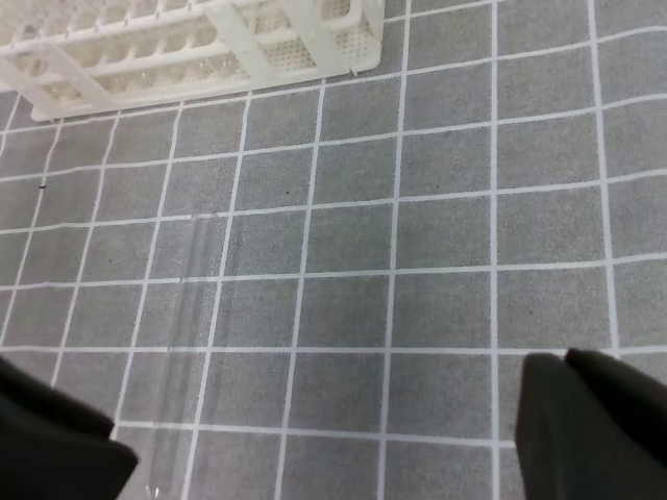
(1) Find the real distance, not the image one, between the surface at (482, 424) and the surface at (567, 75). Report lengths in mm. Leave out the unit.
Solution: 176
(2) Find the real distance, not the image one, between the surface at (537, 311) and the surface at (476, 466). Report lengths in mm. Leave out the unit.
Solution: 71
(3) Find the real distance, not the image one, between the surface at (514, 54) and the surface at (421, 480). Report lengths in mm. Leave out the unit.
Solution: 217
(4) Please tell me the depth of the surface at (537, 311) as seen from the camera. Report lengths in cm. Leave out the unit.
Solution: 28
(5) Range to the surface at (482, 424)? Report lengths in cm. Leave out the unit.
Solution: 27
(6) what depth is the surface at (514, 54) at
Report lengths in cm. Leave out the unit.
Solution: 33
